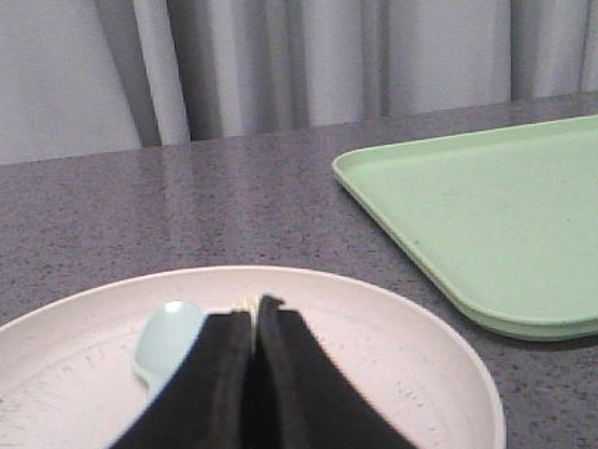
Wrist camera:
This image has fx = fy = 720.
In this photo, of the surface at (28, 336) and the surface at (567, 24), the one closer to the camera is the surface at (28, 336).
Of the surface at (573, 371) and the surface at (366, 12), the one farther from the camera is the surface at (366, 12).
The photo places the plate at (16, 430) at a depth of 27 centimetres.
The camera sees the pale blue utensil at (166, 344) at a depth of 30 centimetres.
The scene depth at the surface at (53, 39) is 59 centimetres.
The actual distance between the surface at (493, 294) and the pale blue utensil at (166, 344) is close to 15 centimetres.
